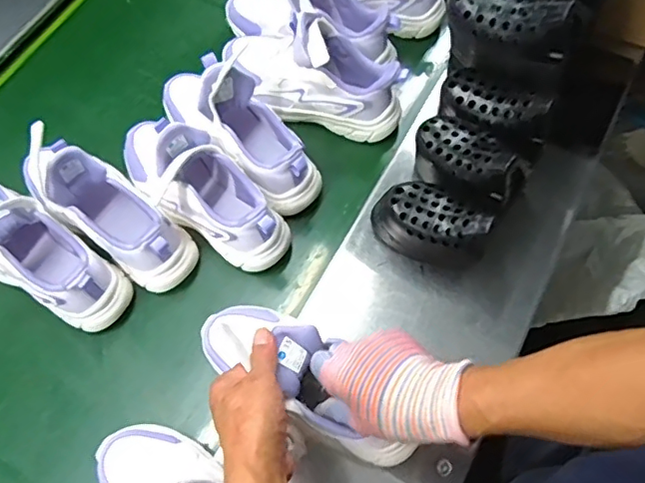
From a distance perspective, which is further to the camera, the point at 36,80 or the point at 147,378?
the point at 36,80

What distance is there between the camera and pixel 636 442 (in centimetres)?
34.9

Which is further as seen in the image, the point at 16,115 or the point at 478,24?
the point at 16,115

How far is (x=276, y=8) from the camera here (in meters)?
0.780

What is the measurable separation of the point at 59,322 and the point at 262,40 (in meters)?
0.453

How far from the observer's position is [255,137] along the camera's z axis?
75.6 centimetres

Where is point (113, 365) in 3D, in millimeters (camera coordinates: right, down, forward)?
(-245, 146, 650)

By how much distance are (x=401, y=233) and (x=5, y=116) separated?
572mm

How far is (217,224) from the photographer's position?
63.4 centimetres

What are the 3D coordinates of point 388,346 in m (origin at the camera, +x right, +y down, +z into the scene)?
(0.055, 0.088, 0.463)

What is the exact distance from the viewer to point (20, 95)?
2.547 feet

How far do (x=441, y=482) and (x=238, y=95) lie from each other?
0.496 m

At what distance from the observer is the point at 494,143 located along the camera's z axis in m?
0.596

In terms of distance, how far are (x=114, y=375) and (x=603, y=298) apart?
79.9cm

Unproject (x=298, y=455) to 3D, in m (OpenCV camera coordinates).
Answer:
(-0.026, 0.225, 0.584)

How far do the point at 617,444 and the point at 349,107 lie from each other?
49.2 cm

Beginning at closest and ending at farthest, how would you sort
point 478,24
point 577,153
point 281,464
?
point 281,464 → point 478,24 → point 577,153

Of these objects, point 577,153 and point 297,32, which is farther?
point 577,153

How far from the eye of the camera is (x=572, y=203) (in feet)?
2.317

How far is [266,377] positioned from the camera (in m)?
0.455

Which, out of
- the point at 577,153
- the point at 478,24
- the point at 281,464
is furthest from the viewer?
the point at 577,153

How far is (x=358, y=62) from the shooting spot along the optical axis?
731mm

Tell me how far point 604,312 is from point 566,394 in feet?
2.168
